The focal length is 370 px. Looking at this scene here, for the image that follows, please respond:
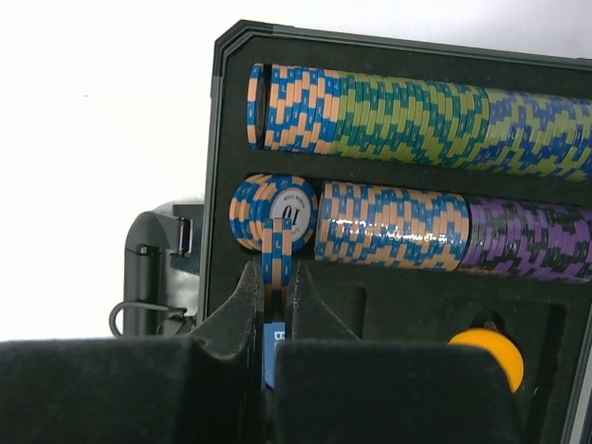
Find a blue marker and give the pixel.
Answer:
(272, 359)

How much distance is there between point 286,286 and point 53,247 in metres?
0.194

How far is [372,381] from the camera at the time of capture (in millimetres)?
32

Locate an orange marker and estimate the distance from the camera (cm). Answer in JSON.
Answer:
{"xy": [506, 351], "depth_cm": 20.6}

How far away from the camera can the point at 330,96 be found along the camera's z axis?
0.536 feet

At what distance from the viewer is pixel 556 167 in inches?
6.81

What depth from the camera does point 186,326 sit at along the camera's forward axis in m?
0.203

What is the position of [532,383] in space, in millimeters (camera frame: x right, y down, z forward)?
(138, 94, 213)

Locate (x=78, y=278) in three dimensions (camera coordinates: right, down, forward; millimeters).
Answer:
(-142, 37, 241)

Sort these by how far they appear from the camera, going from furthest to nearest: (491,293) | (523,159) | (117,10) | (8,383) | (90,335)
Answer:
(90,335) → (117,10) → (491,293) → (523,159) → (8,383)

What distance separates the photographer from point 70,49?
0.731ft

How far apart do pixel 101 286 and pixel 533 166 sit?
0.844 ft

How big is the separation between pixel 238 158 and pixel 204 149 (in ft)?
0.190

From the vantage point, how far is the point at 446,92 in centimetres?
16.6

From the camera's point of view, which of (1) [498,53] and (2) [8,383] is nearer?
(2) [8,383]

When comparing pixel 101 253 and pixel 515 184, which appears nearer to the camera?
pixel 515 184

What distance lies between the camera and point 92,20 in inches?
8.69

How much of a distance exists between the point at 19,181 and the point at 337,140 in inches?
8.01

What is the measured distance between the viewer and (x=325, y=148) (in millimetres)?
175
